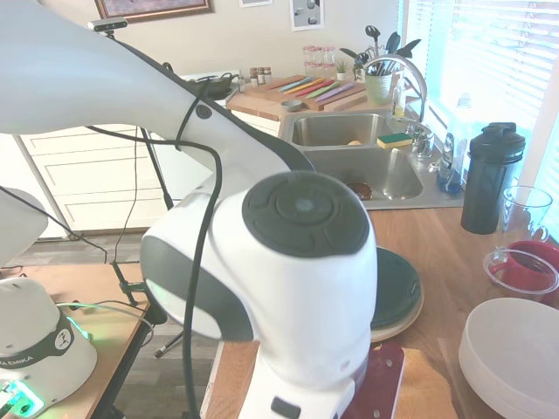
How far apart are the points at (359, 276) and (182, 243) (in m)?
0.115
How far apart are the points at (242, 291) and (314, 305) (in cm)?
4.8
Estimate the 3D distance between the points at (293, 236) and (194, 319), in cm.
10.9
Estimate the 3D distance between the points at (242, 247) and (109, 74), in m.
0.197
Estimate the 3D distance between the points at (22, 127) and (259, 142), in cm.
19.1
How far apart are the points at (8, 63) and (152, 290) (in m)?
0.186
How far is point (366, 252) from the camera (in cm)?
18.3
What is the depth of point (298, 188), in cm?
19.5
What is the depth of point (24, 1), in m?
0.248
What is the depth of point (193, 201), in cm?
25.1
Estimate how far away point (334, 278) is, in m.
0.174
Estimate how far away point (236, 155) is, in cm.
30.2
